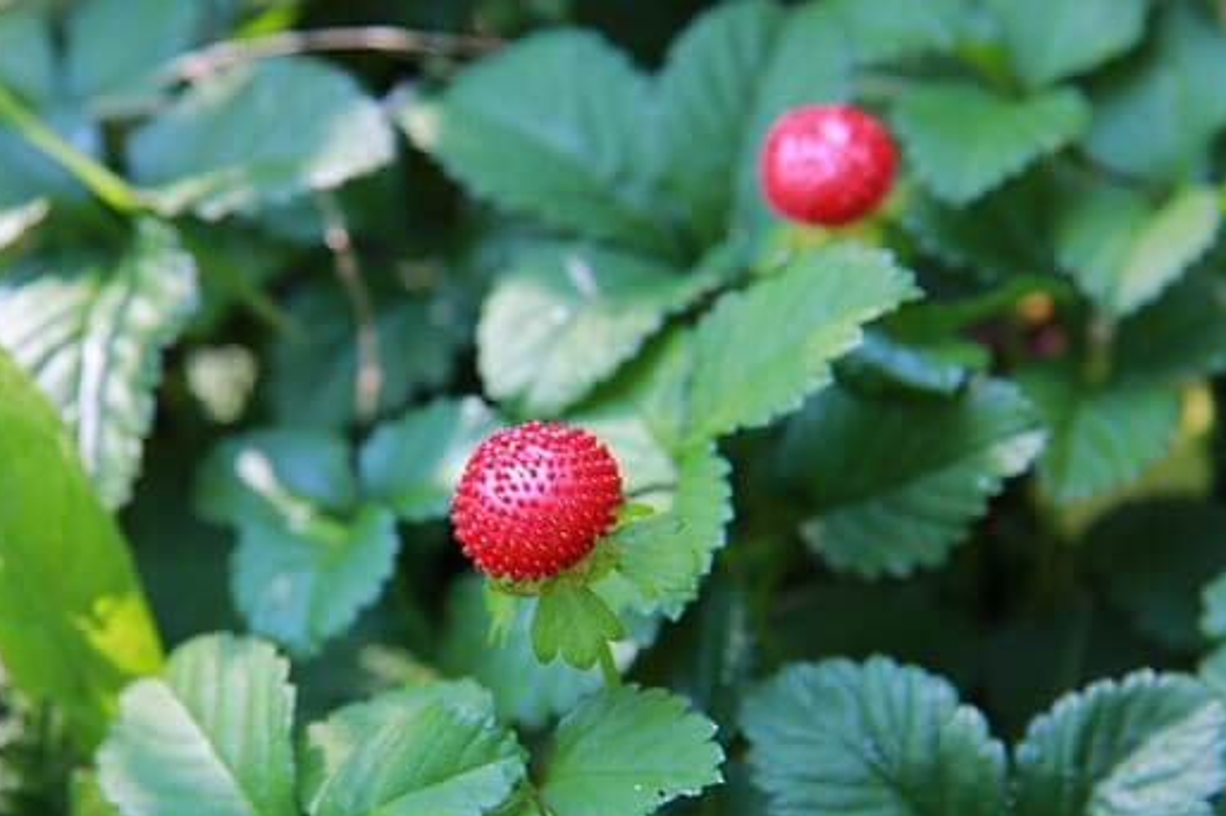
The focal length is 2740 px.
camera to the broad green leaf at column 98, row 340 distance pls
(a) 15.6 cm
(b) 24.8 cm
b
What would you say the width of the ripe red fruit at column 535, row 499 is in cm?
1.2 cm
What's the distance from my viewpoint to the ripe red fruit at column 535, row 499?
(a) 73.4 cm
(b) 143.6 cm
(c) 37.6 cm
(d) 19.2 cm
d
